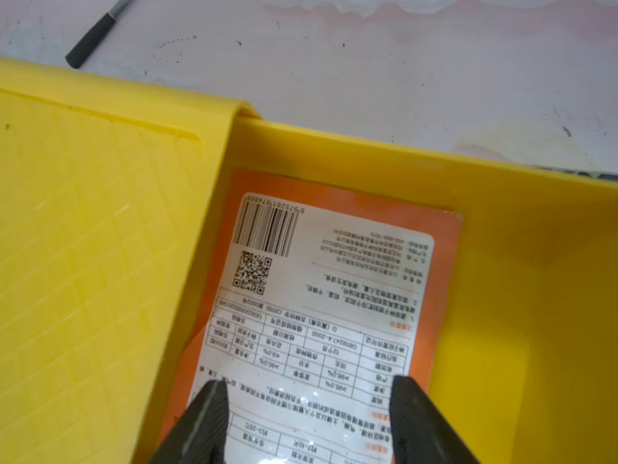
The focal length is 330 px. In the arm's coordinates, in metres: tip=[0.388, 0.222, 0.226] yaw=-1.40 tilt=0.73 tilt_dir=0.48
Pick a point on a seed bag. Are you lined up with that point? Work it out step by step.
Seed bag: at (323, 328)
Where the gripper would land, going straight down: (336, 362)
Error right in the image ≈ -0.005 m
Error up in the image ≈ 0.013 m
Image right, in the arm's axes = (cos(yaw), sin(yaw)) = (cos(-1.40), sin(-1.40)) = (0.170, -0.985)
Image up, in the arm's axes = (-sin(yaw), cos(yaw)) = (0.985, 0.170)
Move = error right × image right + error up × image up = -0.005 × (0.170, -0.985) + 0.013 × (0.985, 0.170) = (0.012, 0.007) m
Goal = tip + move = (0.388, 0.222) + (0.012, 0.007) = (0.400, 0.229) m
Distance to move = √(0.012² + 0.007²) = 0.014 m
Lined up (within 0.02 m)? 0.014 < 0.02, so yes
